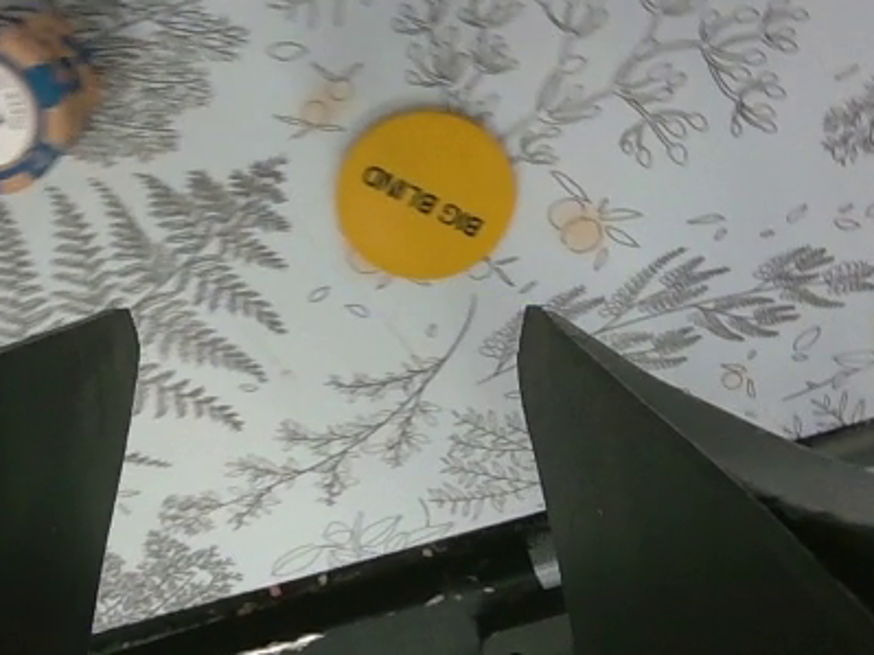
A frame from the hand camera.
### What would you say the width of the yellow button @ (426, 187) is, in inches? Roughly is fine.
2 inches

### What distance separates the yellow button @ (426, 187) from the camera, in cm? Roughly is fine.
23 centimeters

